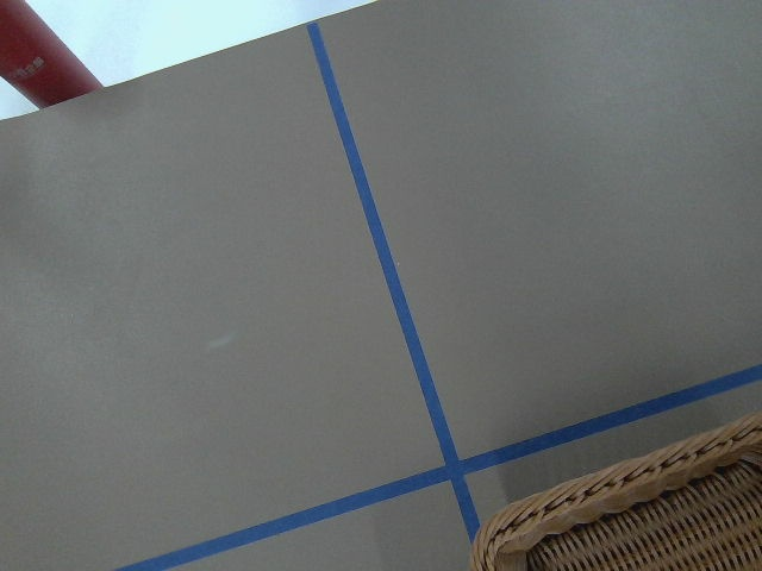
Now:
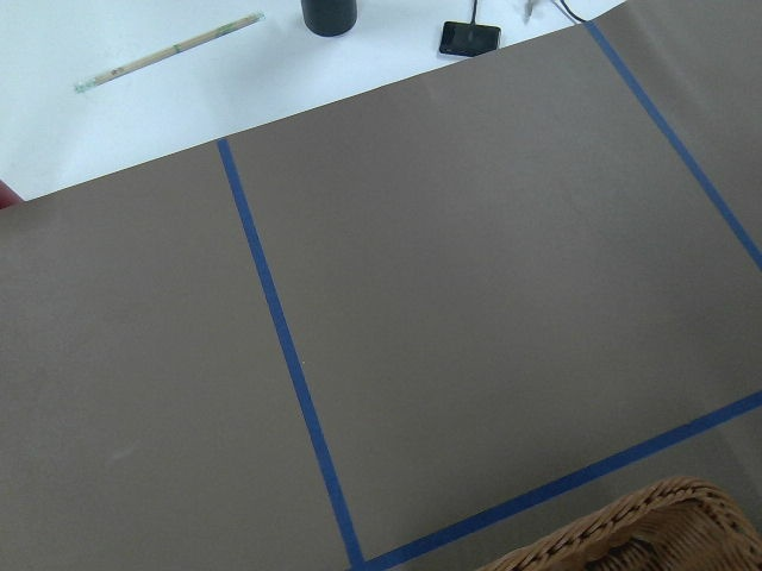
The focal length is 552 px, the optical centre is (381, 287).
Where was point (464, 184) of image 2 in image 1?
[577, 80]
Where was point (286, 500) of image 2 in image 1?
[380, 397]
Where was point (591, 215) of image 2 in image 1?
[718, 120]
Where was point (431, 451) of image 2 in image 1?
[529, 360]
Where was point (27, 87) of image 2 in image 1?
out of view
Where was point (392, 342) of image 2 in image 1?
[492, 247]
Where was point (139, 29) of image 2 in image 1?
out of view
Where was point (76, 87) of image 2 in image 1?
out of view
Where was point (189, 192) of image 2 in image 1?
[280, 80]
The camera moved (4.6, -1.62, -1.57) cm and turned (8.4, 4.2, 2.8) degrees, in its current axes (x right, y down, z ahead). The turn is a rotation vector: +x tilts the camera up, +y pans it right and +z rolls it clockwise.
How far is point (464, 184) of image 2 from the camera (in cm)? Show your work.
Same point in image 1: (577, 80)
Lens distortion: small
With the camera's turn undone = (577, 80) rotated by (-8.4, -4.2, -2.8) degrees = (518, 164)
Parallax in x = 518 − 464 = 54 px
Pixels from centre = 518 − 381 = 137 px
Depth = (focal length × move right − pixels from centre × move ahead) ÷ parallax = (552 × 4.6 − 137 × (-1.57)) ÷ 54 = (2539.2 − (-215.09)) ÷ 54 = 2754.29 ÷ 54 = 51.0 cm
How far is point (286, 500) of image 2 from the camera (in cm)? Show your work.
Same point in image 1: (380, 397)
Lens distortion: small
With the camera's turn undone = (380, 397) rotated by (-8.4, -4.2, -2.8) degrees = (346, 486)
Parallax in x = 346 − 286 = 60 px
Pixels from centre = 346 − 381 = -35 px
Depth = (focal length × move right − pixels from centre × move ahead) ÷ parallax = (552 × 4.6 − (-35) × (-1.57)) ÷ 60 = (2539.2 − 54.95) ÷ 60 = 2484.25 ÷ 60 = 41.4 cm
